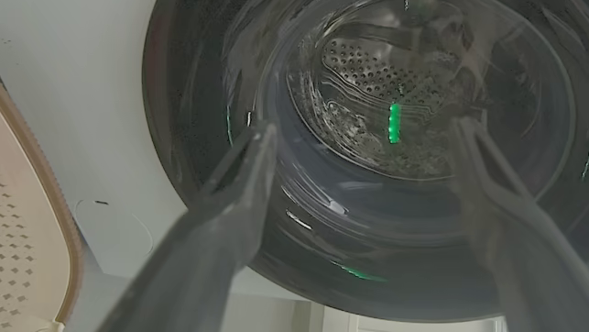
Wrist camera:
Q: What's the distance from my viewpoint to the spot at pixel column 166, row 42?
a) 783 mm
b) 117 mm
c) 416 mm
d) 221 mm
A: c
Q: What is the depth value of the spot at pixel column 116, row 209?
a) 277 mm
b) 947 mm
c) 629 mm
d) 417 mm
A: c
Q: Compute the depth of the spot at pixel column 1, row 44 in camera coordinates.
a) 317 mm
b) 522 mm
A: b
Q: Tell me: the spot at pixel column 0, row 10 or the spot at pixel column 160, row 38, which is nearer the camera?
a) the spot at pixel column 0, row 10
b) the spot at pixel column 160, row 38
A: b
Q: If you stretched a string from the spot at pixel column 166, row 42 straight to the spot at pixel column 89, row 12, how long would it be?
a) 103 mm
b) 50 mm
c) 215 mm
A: a
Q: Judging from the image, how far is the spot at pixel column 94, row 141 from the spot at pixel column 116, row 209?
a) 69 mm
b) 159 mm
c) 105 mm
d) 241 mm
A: c
